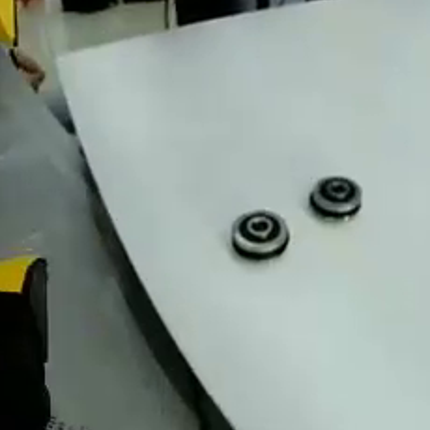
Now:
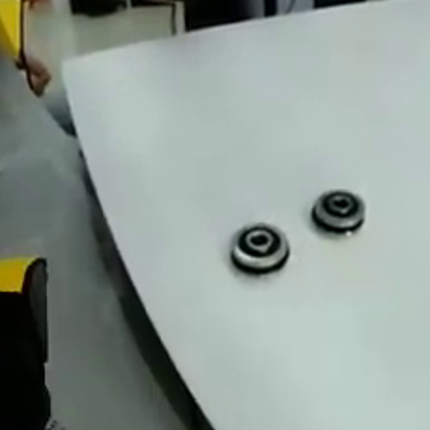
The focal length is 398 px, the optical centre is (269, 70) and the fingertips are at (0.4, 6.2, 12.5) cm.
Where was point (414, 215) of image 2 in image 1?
[409, 201]
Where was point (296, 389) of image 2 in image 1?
[299, 372]
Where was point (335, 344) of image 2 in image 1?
[336, 327]
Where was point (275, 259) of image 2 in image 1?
[276, 244]
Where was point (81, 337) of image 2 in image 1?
[82, 331]
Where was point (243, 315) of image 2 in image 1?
[245, 301]
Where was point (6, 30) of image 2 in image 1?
[2, 24]
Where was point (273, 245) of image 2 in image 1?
[273, 231]
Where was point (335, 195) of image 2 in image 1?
[332, 181]
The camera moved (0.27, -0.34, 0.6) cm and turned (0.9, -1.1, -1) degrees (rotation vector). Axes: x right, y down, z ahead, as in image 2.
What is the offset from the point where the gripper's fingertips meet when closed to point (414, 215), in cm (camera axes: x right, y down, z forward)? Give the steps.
Match in image 1: (409, 201)
Lens distortion: too large to triangulate
Depth ≈ 31.7 cm
Right of the camera ≈ 12.7 cm
Down from the camera ≈ 12.8 cm
Offset = (right, down, depth) − fingertips = (12.7, 12.8, 31.7) − (0.4, 6.2, 12.5) = (12.3, 6.6, 19.2) cm
Would closing now pinch that exact spot? no
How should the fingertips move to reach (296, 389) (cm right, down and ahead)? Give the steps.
Match in image 1: (299, 372)
Lens distortion: too large to triangulate
Depth ≈ 18.0 cm
Right of the camera ≈ 1.6 cm
Down from the camera ≈ 19.0 cm
Offset = (right, down, depth) − fingertips = (1.6, 19.0, 18.0) − (0.4, 6.2, 12.5) = (1.2, 12.8, 5.5) cm
Would closing now pinch that exact spot? no
